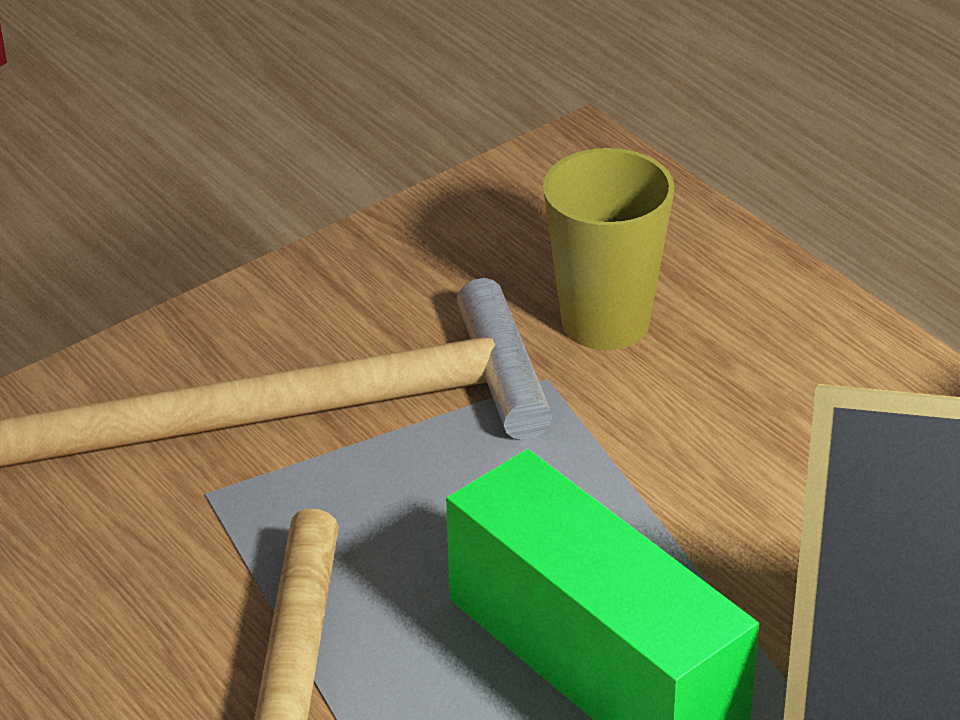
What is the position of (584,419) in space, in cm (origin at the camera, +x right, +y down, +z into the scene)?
(5.7, 3.2, 128.8)

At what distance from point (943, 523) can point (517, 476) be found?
0.22 m

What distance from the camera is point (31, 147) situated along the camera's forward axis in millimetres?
2619

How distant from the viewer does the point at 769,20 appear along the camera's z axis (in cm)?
279.3

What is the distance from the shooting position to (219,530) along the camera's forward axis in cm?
122.7

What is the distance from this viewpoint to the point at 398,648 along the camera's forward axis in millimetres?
1160

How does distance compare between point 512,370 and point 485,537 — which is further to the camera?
point 512,370

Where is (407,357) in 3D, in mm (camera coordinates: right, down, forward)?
(-40, -1, 1290)

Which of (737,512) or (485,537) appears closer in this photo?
(485,537)

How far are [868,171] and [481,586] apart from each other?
150.1 centimetres

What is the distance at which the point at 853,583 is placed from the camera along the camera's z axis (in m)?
1.05

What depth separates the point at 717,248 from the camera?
140.3cm

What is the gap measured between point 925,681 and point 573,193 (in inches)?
15.43

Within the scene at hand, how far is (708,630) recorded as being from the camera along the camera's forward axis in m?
1.07

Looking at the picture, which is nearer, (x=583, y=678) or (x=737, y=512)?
(x=583, y=678)

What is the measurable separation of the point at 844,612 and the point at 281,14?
189.3 centimetres

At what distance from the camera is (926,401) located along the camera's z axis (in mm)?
1035
